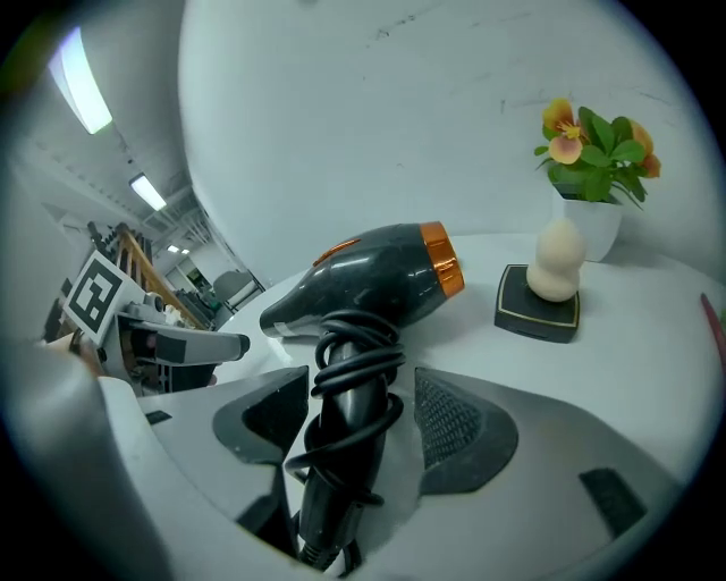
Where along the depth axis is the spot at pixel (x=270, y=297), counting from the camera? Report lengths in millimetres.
376 millimetres
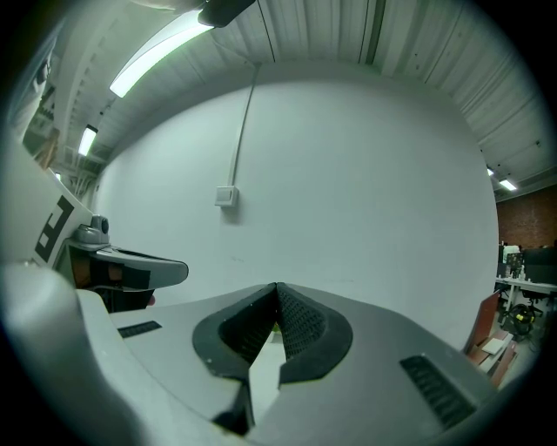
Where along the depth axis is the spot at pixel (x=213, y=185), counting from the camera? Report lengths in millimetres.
586 millimetres
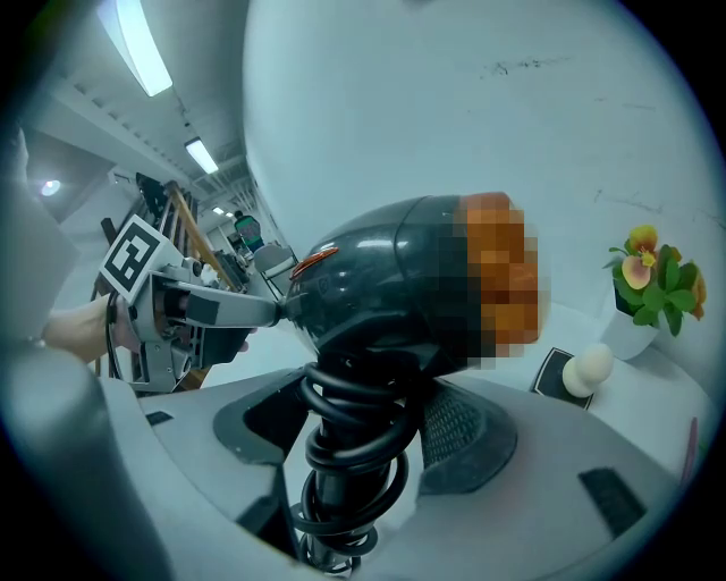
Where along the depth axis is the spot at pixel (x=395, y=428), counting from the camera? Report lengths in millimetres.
78 millimetres
